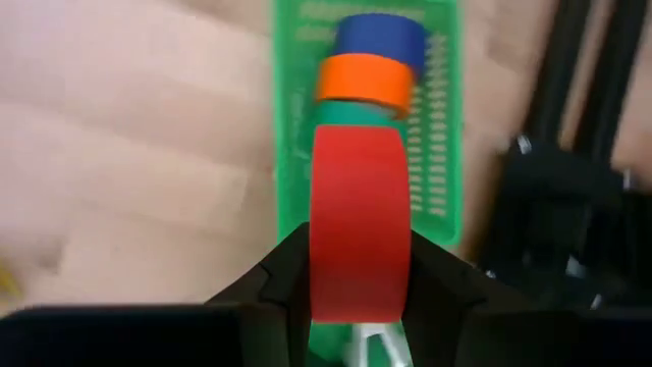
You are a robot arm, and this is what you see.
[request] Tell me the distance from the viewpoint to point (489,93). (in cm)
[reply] Somewhere near 27cm.
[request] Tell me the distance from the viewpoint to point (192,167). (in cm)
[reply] About 22cm.
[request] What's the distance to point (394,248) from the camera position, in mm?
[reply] Looks like 80mm.
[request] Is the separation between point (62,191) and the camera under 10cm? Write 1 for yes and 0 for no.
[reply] 0
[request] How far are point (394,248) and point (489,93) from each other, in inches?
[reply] approx 9in
